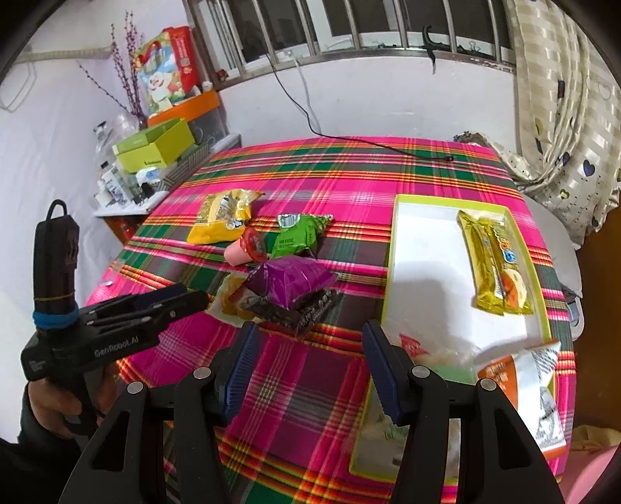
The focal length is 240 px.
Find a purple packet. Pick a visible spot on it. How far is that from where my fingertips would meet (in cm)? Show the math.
Where the fingertips would meet: pixel (311, 329), depth ≈ 12.9 cm
Purple packet: pixel (285, 280), depth ≈ 17.9 cm
Ahead = object depth − fingertip depth = 17.9 − 12.9 = 5.0 cm
Right of the fingertips ≈ -1.9 cm
Down from the fingertips ≈ -2.4 cm
Distance = √(ahead² + right² + down²) = √(5.0² + (-1.9)² + (-2.4)²) = 5.9 cm
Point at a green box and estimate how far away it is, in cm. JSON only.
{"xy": [169, 145], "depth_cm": 54.7}
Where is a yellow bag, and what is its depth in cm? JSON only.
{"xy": [223, 216], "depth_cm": 31.5}
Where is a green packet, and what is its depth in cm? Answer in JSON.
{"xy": [300, 230], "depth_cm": 25.5}
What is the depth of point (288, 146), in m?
0.541
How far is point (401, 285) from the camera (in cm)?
22.0
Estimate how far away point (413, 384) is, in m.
0.069
